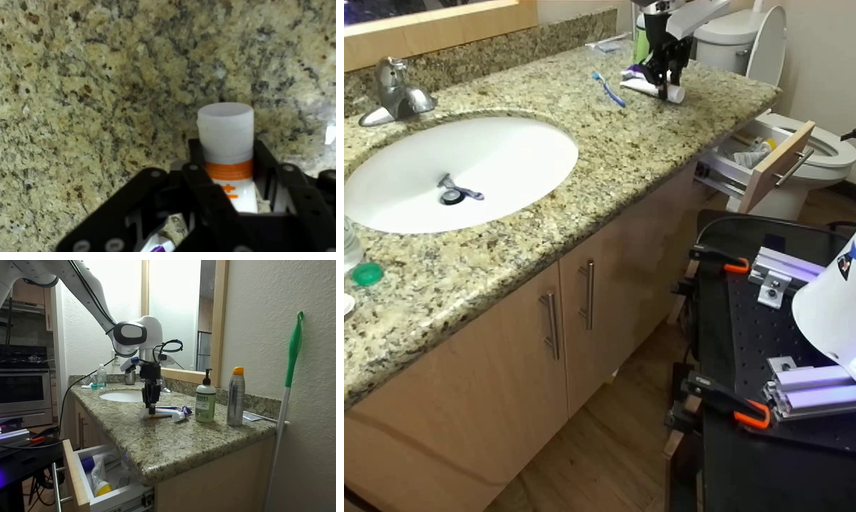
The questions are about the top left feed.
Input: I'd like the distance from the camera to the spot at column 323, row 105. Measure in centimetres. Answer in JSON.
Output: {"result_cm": 15.8}
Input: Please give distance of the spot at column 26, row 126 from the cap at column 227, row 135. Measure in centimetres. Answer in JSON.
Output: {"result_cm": 18.3}
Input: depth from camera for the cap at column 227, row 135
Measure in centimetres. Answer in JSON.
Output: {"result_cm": 14.5}
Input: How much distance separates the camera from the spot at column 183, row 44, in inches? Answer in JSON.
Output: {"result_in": 6.9}
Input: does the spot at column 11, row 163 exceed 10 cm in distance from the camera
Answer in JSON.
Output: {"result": true}
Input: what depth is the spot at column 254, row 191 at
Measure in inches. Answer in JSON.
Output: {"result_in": 6.3}
